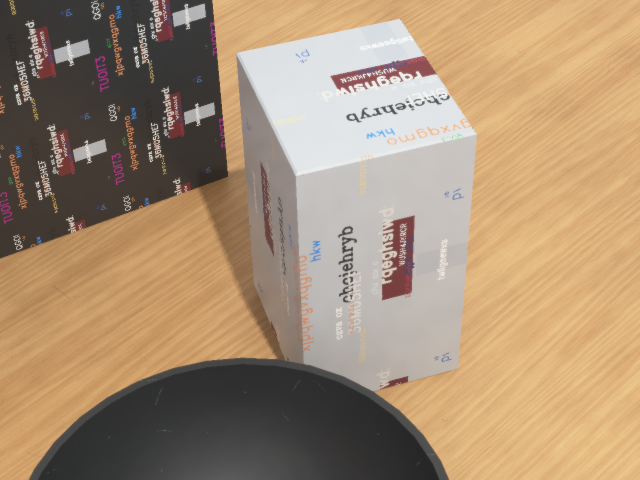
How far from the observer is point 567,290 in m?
0.563

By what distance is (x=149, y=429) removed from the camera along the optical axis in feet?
1.530

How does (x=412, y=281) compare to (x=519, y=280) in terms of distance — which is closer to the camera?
(x=412, y=281)

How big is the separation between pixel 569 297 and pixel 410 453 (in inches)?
5.77

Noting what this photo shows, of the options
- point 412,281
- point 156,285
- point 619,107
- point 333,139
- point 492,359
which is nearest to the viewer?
point 333,139

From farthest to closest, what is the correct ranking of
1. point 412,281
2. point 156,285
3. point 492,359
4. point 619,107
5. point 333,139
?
point 619,107
point 156,285
point 492,359
point 412,281
point 333,139

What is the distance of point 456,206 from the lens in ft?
1.537

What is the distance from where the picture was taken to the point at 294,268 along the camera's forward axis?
1.553ft

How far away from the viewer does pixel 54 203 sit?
579mm

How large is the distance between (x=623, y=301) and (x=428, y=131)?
0.156 meters

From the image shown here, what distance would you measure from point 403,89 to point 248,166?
0.260ft

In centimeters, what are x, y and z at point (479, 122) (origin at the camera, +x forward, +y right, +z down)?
(64.7, 7.8, -5.8)

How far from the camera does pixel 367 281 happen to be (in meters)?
0.480

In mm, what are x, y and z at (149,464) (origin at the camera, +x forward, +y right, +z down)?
(469, -61, 80)

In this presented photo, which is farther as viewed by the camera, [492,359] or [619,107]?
[619,107]

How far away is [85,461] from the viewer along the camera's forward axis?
1.480 feet

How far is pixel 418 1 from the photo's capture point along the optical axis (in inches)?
28.53

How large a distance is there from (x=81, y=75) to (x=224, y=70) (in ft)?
0.486

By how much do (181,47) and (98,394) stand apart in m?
0.150

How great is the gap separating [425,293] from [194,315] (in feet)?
0.368

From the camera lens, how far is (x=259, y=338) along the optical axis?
1.794ft

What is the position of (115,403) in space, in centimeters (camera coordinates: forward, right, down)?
(45.2, -7.0, 5.6)

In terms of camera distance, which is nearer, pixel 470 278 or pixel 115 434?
pixel 115 434
